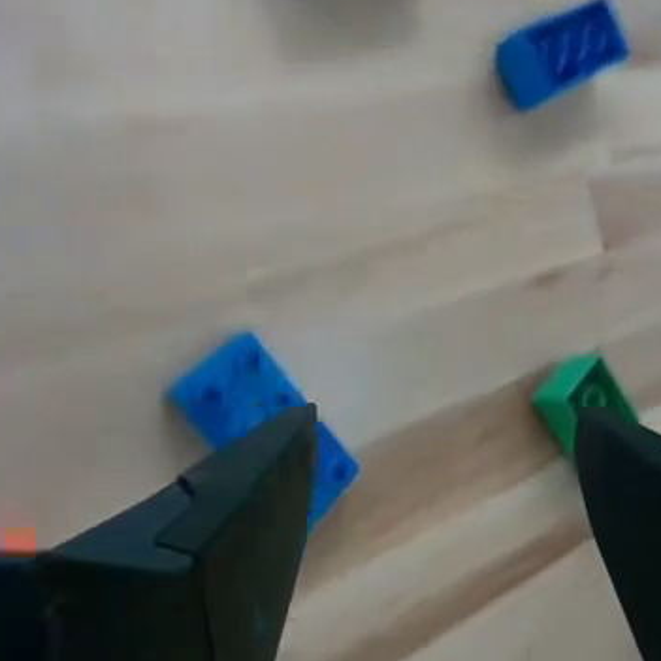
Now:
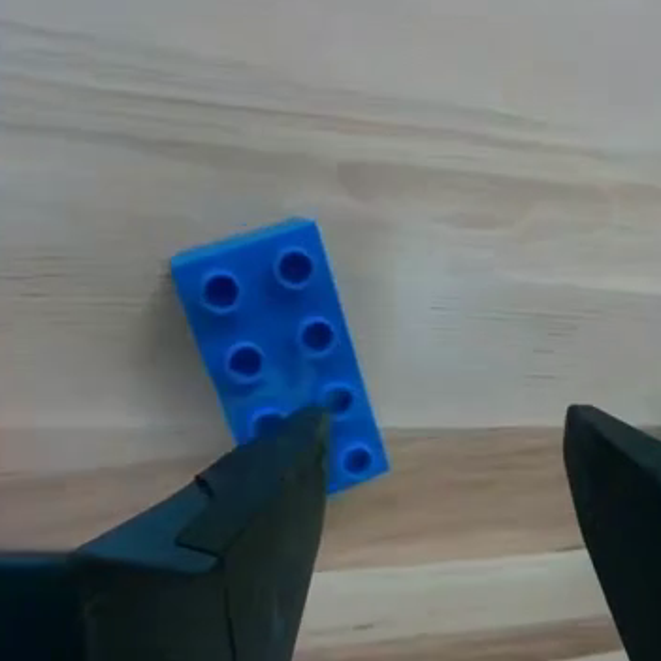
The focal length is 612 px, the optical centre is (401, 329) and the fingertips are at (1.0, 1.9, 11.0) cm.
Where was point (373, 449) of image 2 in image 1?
[346, 458]
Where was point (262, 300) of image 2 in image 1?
[238, 392]
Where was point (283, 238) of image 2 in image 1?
[234, 347]
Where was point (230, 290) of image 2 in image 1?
[217, 394]
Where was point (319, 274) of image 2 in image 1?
[265, 361]
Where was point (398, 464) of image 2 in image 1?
[365, 464]
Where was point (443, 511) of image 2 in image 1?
[414, 488]
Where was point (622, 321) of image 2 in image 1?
[470, 313]
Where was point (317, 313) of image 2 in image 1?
[275, 388]
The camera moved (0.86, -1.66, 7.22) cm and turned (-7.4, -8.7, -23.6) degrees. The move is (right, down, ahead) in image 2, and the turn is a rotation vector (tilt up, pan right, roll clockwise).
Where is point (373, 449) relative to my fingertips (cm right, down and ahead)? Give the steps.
Same point in image 1: (346, 458)
Lens distortion: small
With the camera's turn undone = (346, 458) rotated by (7.4, 8.7, 23.6) degrees = (407, 365)
Shift in y = 365 - 449 = -84 px
Pixels from centre = 365 - 329 = 36 px
Depth = (focal length * move down - pixels from centre * move ahead) / shift = (612 * (-1.66) - 36 * 7.22) / (-84) = (-1015.92 - 259.92) / (-84) = -1275.84 / (-84) = 15.2 cm
Right of the camera = (x - centre x) * depth / focal length = (373 - 401) * 15.2 / 612 = -0.7 cm
Down from the camera = (y - centre y) * depth / focal length = (449 - 329) * 15.2 / 612 = 3.0 cm
Offset = (right, down, depth) - fingertips = (-0.7, 3.0, 15.2) - (1.0, 1.9, 11.0) = (-1.7, 1.1, 4.2) cm
Between the fingers? no
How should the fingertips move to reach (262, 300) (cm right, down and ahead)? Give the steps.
Same point in image 1: (238, 392)
Lens distortion: small
With the camera's turn undone = (238, 392) rotated by (7.4, 8.7, 23.6) degrees = (337, 264)
Shift in x = 337 - 262 = 75 px
Pixels from centre = 337 - 401 = -64 px
Depth = (focal length * move right - pixels from centre * move ahead) / shift = (612 * 0.86 - (-64) * 7.22) / 75 = (526.32 - (-462.08)) / 75 = 988.4 / 75 = 13.2 cm
Right of the camera = (x - centre x) * depth / focal length = (262 - 401) * 13.2 / 612 = -3.0 cm
Down from the camera = (y - centre y) * depth / focal length = (300 - 329) * 13.2 / 612 = -0.6 cm
Offset = (right, down, depth) - fingertips = (-3.0, -0.6, 13.2) - (1.0, 1.9, 11.0) = (-4.0, -2.5, 2.2) cm
Between the fingers? no
